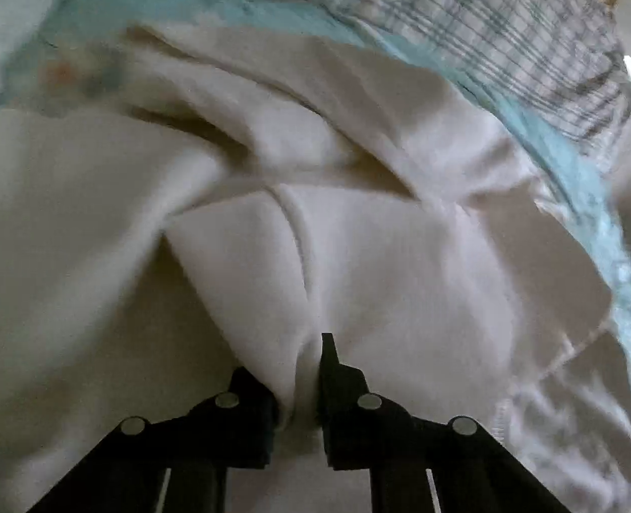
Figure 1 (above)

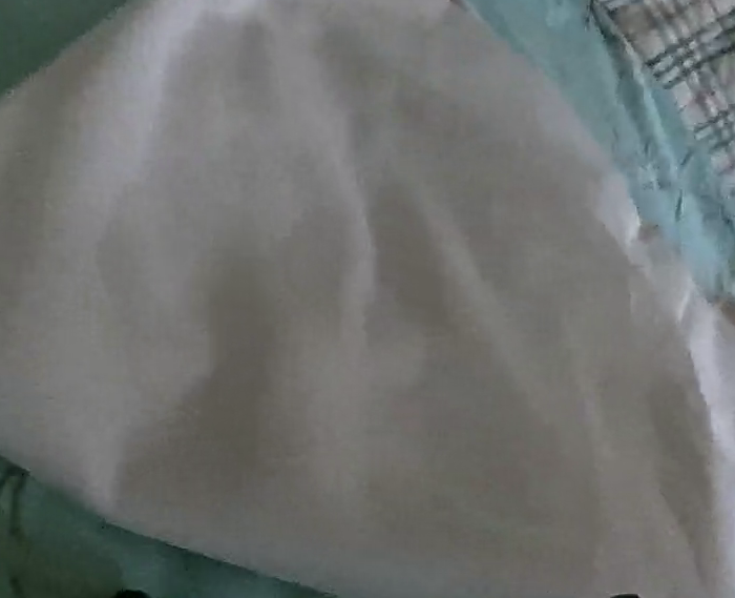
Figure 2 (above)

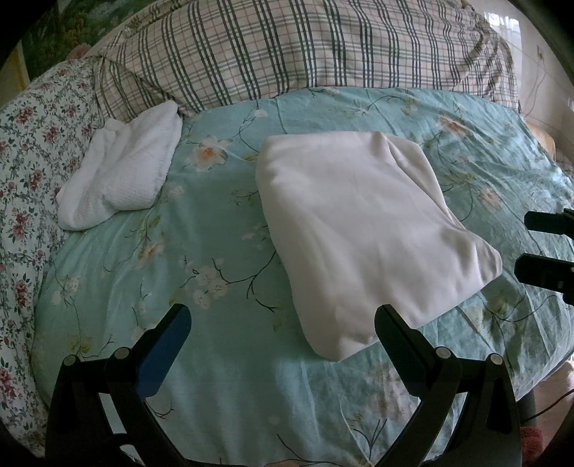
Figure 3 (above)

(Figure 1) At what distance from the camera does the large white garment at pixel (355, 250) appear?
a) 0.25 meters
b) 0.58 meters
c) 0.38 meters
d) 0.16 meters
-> d
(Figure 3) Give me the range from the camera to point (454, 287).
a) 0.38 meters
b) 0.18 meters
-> b
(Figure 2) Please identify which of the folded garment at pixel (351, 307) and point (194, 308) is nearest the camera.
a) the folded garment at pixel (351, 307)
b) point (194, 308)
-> b
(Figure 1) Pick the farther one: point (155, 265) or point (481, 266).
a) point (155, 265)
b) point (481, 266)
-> b
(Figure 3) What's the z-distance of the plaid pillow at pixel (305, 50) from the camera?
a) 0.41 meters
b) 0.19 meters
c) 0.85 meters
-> a
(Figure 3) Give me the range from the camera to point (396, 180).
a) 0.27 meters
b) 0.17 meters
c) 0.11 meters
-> a
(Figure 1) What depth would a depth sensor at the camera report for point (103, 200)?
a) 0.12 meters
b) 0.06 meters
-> a
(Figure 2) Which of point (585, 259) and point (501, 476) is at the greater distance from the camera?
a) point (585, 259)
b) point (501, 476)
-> a
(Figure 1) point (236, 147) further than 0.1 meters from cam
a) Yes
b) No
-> a
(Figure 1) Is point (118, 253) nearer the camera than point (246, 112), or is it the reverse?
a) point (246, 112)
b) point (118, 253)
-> b
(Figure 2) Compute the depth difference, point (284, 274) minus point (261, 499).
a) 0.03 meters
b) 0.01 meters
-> a
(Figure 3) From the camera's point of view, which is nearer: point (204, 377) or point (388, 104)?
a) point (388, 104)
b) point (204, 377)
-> b
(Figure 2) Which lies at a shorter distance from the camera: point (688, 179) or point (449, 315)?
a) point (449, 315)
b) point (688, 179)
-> a
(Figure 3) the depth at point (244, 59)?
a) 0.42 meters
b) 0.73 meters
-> a
